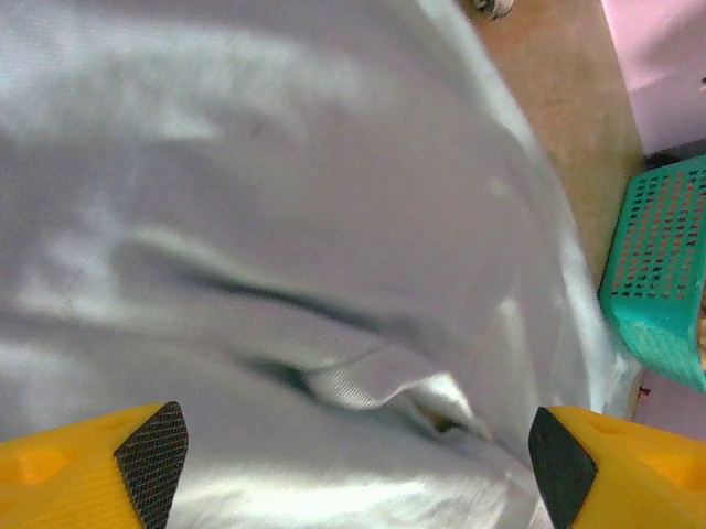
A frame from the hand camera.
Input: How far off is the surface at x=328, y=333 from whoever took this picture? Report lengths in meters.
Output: 0.22
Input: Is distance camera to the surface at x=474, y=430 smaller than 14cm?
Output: No.
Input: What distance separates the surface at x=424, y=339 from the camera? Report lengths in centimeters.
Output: 30
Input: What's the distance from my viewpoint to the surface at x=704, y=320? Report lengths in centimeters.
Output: 46
